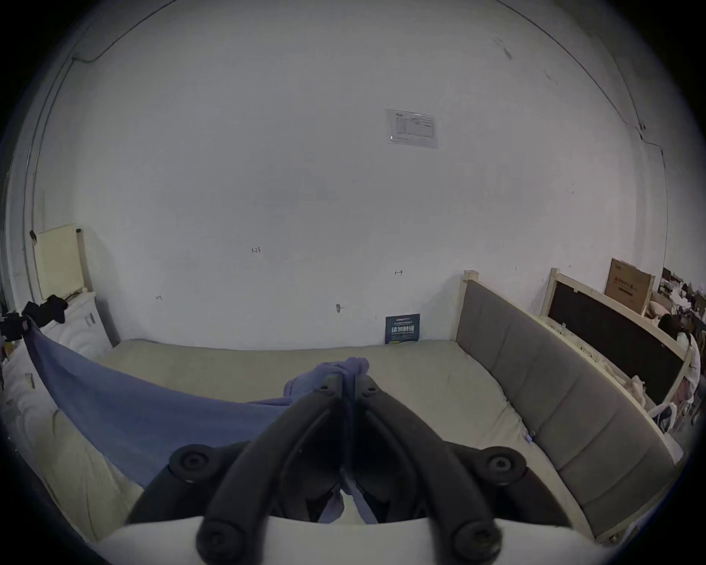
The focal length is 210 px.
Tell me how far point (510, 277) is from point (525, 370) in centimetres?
72.8

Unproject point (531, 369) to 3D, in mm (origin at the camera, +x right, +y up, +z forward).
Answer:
(567, -274, 486)

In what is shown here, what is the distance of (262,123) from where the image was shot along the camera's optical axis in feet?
2.205

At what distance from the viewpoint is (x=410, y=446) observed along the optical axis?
0.172 feet

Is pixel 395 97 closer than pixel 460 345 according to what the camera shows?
Yes

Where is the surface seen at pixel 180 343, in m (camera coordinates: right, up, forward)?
(-0.992, -0.346, 0.940)

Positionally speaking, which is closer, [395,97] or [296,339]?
[395,97]

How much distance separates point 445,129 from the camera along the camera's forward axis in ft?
2.479

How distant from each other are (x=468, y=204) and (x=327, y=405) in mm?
1069

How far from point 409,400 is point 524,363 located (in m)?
0.416

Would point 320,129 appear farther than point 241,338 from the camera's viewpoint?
No

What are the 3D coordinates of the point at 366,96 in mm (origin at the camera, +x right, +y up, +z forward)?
(56, 784, 680)

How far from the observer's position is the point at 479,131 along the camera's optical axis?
0.763 meters

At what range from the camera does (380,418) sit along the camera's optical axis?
0.225ft

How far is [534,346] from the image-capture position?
1.616ft

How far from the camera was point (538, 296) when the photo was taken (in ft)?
3.774

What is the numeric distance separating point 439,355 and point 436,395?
0.861ft

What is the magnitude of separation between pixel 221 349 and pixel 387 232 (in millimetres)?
1001

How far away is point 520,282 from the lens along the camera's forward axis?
107.8cm

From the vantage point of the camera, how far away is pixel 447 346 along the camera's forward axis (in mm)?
961

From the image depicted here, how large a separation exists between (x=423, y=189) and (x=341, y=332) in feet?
2.496
